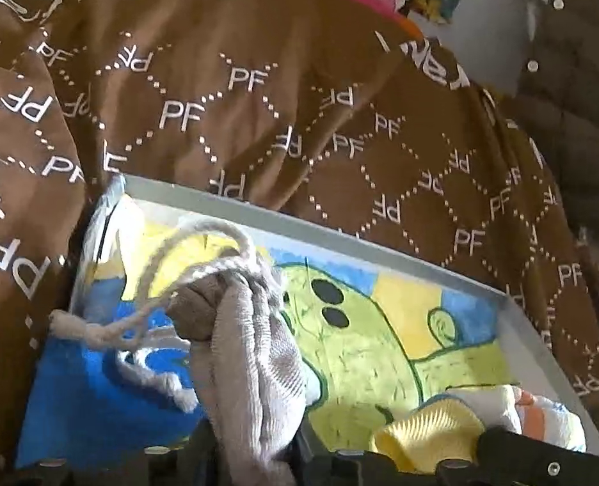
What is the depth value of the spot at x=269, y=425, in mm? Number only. 114
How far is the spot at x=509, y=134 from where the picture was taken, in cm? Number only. 60.8
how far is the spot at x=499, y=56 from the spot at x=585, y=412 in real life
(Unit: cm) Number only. 97.6
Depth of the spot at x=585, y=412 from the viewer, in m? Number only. 0.311
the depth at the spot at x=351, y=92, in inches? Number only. 17.6
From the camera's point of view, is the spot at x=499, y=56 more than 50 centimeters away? yes
